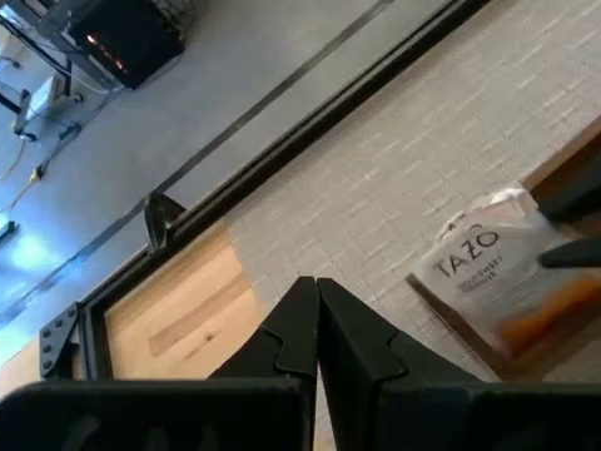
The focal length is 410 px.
<question>Between pixel (362,164) and pixel (513,373), which is nearer the lens?</question>
<answer>pixel (513,373)</answer>
<question>For this image, determine the depth of the white-and-orange sachet at (501,269).</question>
<answer>about 206 millimetres</answer>
<question>Distance of the white-and-orange sachet at (501,269) relative to pixel (192,395)?</question>
<answer>about 205 millimetres</answer>
<question>Is pixel (192,395) more distant from the camera than 20 millimetres? Write 1 for yes and 0 for no.</question>
<answer>1</answer>
<question>How far is pixel (523,356) from where the picture was taken?</question>
<answer>about 209 millimetres</answer>
<question>Find which of pixel (16,152) and pixel (418,350) lies farther from the camera.</question>
<answer>pixel (16,152)</answer>
